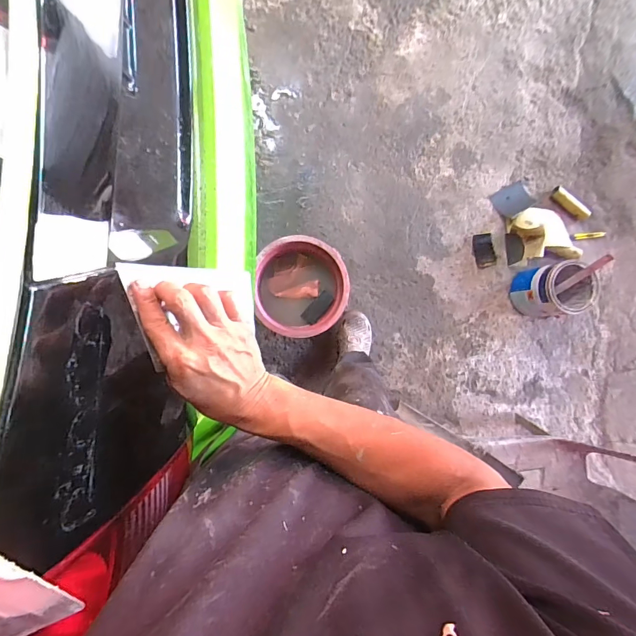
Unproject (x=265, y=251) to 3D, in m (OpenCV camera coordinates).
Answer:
(-0.147, -0.188, 1.106)

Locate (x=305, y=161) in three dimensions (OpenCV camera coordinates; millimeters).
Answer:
(-41, -535, 1334)

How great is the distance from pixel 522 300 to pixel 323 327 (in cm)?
73.7

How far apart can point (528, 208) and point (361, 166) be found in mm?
665

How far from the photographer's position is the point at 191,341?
0.326 meters

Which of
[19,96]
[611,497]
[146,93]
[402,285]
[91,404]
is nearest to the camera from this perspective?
[19,96]

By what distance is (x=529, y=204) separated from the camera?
1.472 metres

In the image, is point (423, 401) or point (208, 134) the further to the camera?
point (423, 401)

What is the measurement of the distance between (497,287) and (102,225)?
1373 mm

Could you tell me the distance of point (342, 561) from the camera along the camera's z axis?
9.19 inches

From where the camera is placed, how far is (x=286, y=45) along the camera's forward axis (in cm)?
135.5

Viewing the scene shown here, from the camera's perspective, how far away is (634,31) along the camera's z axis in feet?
4.969

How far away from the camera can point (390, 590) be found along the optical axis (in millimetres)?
210

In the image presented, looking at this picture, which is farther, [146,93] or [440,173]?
[440,173]

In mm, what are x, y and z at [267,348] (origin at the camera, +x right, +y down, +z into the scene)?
(-169, 103, 1310)

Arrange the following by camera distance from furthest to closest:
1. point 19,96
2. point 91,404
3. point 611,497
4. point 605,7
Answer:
point 605,7
point 611,497
point 91,404
point 19,96

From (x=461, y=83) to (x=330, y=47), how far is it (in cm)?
48.9

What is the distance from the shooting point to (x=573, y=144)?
4.917ft

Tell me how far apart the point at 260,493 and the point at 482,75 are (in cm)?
165.6

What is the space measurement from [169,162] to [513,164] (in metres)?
1.370

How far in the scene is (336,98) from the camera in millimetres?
1354

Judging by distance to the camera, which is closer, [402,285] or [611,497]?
[611,497]

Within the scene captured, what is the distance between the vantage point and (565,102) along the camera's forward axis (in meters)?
1.508
